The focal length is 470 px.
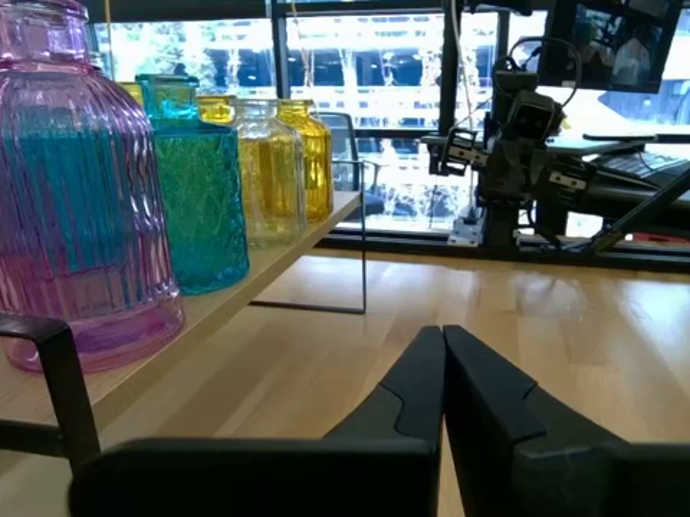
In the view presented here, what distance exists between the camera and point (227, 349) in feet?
1.629

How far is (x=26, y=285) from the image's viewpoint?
212mm

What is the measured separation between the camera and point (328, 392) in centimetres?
41.4

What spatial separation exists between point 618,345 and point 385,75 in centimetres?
171.1

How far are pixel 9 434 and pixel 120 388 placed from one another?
3.6 cm

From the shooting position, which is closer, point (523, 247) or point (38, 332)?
point (38, 332)

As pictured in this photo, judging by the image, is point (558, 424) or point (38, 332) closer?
point (558, 424)

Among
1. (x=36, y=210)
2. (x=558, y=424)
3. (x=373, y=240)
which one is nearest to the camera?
(x=558, y=424)

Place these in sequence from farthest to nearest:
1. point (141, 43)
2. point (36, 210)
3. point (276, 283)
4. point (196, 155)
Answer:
point (141, 43) > point (276, 283) > point (196, 155) > point (36, 210)

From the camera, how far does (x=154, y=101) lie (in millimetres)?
283

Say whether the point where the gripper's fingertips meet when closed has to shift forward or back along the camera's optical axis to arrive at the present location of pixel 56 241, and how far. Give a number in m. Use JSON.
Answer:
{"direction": "forward", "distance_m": 0.100}

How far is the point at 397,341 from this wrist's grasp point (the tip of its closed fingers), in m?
0.395

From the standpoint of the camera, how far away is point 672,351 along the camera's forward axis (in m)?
0.447

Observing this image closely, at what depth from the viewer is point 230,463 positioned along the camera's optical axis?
0.036 m

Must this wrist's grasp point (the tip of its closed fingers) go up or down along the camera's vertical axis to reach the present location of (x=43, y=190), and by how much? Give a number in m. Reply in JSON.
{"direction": "up", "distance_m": 0.048}

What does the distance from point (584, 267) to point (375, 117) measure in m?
1.481

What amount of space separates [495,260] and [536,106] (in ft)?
0.874

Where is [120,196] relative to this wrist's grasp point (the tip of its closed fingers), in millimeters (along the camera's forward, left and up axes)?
(108, 120, 48)

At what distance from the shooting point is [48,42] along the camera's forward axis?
0.214 m

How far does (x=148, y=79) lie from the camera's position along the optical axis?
11.33 inches

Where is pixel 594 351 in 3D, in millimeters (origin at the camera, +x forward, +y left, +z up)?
(455, -258, -96)

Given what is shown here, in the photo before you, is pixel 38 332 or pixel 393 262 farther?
pixel 393 262

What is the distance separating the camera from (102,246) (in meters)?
0.212

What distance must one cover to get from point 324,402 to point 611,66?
73.5 centimetres

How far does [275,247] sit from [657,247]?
0.664 meters

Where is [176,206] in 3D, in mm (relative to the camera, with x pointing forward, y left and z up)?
(266, 91, 29)

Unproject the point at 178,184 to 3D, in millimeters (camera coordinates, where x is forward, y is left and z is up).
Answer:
(263, 89, 40)
